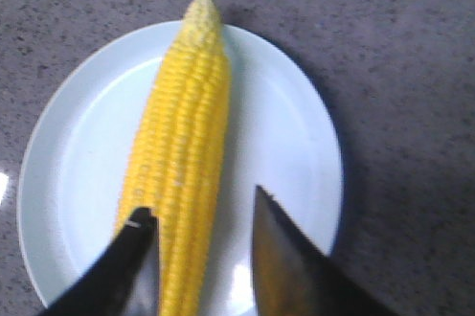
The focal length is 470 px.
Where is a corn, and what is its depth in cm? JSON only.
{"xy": [174, 169], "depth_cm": 21.6}
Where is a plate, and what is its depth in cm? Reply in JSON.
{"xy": [281, 147], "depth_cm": 24.2}
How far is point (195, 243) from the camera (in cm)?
21.7
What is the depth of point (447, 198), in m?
0.218
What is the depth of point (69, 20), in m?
0.319
